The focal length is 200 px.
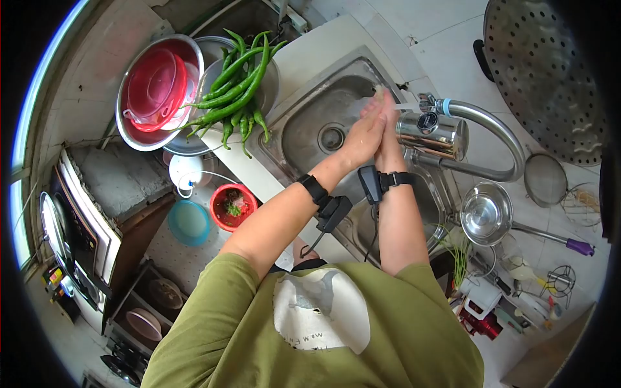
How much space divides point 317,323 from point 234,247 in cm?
15.4

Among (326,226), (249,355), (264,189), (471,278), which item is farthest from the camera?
(471,278)

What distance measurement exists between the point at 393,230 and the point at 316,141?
0.398 meters

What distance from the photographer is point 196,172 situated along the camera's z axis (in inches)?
33.28

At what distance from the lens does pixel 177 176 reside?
828mm

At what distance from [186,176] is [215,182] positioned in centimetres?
35.3

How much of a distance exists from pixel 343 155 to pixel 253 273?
23.6cm

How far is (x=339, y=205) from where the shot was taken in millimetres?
334

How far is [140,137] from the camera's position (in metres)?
0.495

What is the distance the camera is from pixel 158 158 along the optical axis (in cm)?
96.4

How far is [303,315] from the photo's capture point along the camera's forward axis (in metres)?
0.212

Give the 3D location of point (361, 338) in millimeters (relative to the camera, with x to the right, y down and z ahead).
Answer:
(57, 177, 192)

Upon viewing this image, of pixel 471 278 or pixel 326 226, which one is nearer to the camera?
pixel 326 226

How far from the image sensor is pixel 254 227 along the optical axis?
10.82 inches

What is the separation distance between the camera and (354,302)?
253 millimetres

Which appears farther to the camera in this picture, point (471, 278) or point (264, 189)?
point (471, 278)

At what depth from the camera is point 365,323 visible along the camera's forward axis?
0.213 meters

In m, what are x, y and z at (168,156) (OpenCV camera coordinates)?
(-0.970, -0.250, 1.043)

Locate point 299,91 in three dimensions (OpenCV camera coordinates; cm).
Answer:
(-3.6, -23.7, 41.5)

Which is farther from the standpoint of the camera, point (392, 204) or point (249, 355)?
point (392, 204)

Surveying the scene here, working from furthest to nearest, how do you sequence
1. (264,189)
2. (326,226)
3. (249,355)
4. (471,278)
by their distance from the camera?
(471,278)
(264,189)
(326,226)
(249,355)

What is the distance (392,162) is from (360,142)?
8.3cm

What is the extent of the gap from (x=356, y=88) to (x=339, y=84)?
2.32 inches
